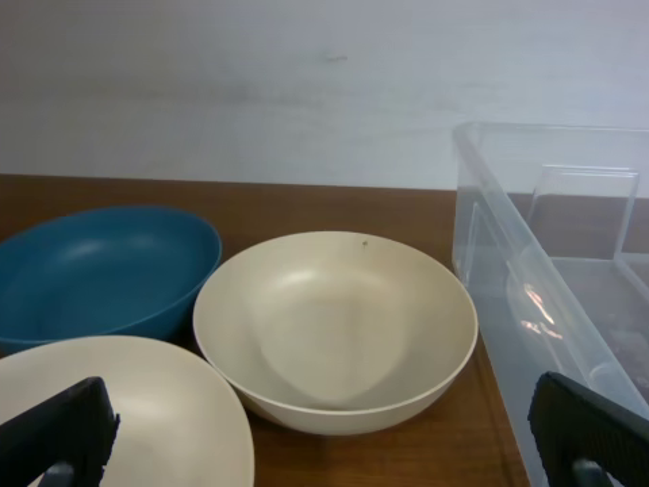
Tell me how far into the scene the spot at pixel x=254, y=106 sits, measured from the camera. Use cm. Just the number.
58.0

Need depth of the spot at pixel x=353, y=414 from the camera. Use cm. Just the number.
23.2

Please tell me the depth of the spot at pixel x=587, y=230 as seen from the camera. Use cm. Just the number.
41.1

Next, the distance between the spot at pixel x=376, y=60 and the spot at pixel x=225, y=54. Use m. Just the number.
0.190

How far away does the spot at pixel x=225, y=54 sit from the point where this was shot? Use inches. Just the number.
21.7

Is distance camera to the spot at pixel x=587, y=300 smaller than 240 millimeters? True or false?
False

